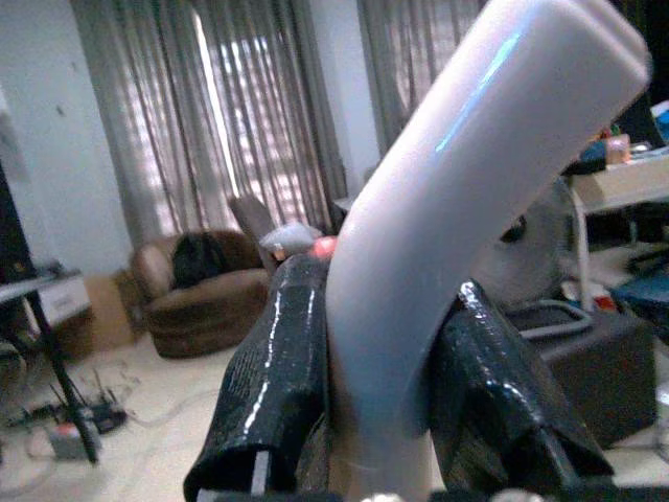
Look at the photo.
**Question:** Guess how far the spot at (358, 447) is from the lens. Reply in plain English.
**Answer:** The estimated depth of the spot at (358, 447) from the camera is 7.5 cm.

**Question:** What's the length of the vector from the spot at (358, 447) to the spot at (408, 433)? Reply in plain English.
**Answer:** The segment joining the spot at (358, 447) and the spot at (408, 433) has a length of 0.9 cm.

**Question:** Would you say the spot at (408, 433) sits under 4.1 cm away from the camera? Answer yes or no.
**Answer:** no

